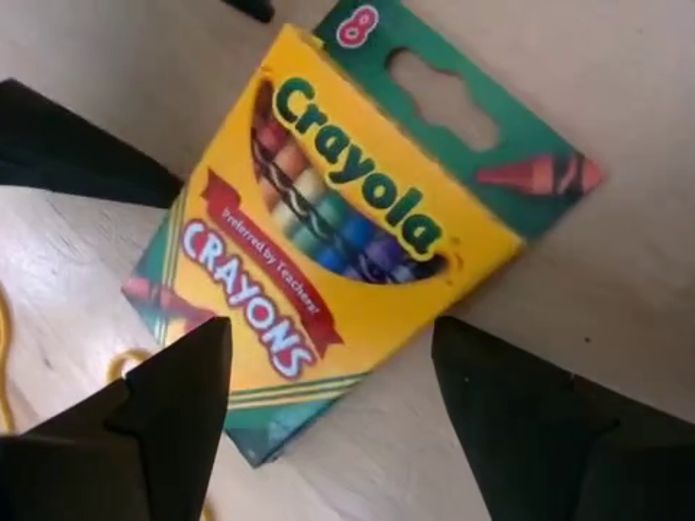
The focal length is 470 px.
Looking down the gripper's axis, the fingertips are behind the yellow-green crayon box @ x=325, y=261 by 10 millimetres.
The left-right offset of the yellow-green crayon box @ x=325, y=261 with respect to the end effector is 3 millimetres to the left.
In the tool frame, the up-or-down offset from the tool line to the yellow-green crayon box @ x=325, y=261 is 15 millimetres up.
